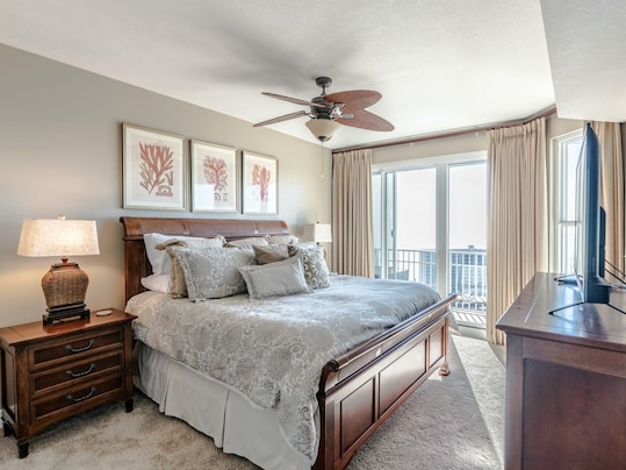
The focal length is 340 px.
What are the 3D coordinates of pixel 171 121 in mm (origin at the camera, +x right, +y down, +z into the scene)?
(-1385, -1117, 3460)

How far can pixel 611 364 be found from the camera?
3.31 ft

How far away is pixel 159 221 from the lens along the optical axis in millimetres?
3306

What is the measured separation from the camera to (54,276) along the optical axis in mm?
2476

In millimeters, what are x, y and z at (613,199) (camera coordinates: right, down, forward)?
(2466, -291, 2664)

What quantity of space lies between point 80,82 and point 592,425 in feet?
12.4

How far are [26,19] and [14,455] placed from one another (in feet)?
8.73

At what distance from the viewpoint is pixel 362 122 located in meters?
2.90

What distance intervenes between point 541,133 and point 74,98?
4.46m

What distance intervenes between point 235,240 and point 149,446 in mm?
2092

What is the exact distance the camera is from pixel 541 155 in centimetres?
362

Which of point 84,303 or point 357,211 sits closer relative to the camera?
point 84,303

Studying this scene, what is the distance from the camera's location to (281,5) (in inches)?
77.2

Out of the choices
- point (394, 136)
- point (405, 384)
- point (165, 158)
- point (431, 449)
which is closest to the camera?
point (431, 449)

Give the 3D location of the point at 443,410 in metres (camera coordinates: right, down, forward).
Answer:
(0.98, 1.32, 2.53)

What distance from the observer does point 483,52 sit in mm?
2387

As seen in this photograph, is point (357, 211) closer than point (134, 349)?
No

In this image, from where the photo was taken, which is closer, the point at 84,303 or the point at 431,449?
the point at 431,449

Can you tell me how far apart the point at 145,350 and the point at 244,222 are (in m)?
1.69

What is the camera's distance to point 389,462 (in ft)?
6.51

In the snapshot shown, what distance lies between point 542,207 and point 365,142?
99.0 inches

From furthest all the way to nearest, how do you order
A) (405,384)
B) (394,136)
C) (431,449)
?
(394,136) → (405,384) → (431,449)

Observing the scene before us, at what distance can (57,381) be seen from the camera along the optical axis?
2313mm
